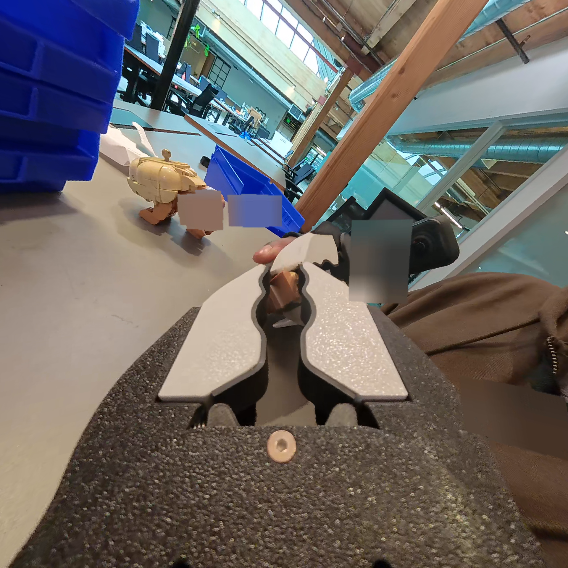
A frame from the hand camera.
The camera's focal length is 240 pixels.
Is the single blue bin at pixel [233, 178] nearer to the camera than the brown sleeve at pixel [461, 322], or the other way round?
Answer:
Going with the brown sleeve.
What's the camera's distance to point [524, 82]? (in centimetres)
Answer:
I'd estimate 231.3 cm.
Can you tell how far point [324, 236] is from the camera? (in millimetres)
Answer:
Maybe 196 mm.
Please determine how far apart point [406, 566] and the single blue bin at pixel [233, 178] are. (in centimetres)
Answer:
They're about 63.1 cm apart.
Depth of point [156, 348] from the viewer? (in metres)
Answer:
Close to 0.077 m.
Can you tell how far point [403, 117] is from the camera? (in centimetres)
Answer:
It's 451.6 cm away.
